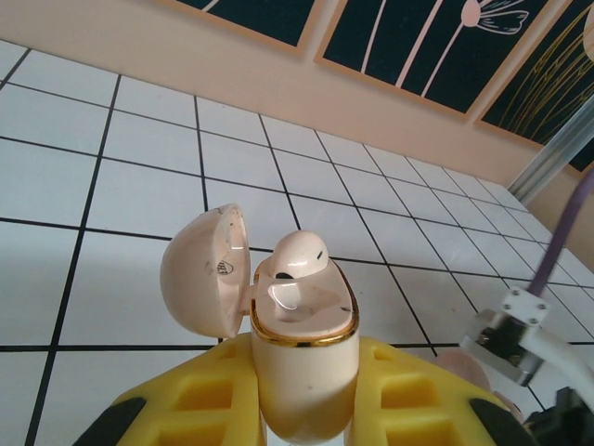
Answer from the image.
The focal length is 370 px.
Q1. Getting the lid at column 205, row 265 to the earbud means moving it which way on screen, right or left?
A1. right

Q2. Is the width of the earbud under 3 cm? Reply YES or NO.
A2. YES

